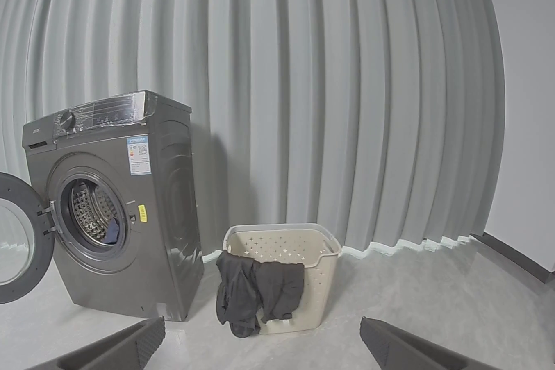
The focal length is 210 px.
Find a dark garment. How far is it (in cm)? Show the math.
Position in the image: (272, 286)
Edge pixels: (218, 292), (298, 305)
Apparent size = √((298 - 218)² + (305 - 292)²) = 81 px
Actual size ≈ 25.1 cm
Distance from the camera = focal length · actual size / apparent size = 210 · 25.1 / 81 = 65.1 cm
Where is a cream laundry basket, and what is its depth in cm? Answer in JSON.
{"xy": [308, 245], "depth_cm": 88.4}
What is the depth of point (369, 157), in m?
1.116
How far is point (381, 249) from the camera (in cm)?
129.9
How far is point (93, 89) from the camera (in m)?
0.916
